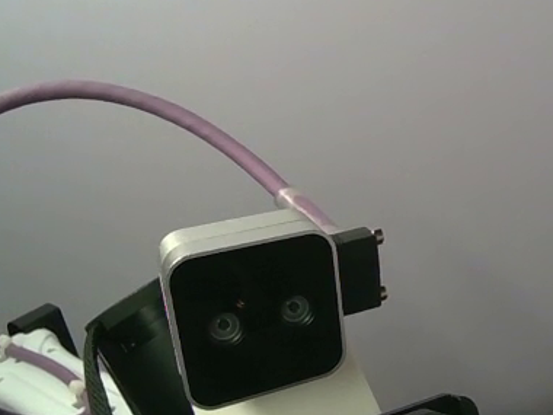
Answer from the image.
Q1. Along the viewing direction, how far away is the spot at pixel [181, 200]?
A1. around 61.5 centimeters

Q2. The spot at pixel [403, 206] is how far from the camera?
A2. around 63.1 centimeters

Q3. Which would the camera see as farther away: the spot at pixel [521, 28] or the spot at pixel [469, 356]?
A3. the spot at pixel [469, 356]

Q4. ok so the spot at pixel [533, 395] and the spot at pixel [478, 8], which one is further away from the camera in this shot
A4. the spot at pixel [533, 395]

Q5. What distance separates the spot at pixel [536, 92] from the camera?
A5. around 59.5 centimeters

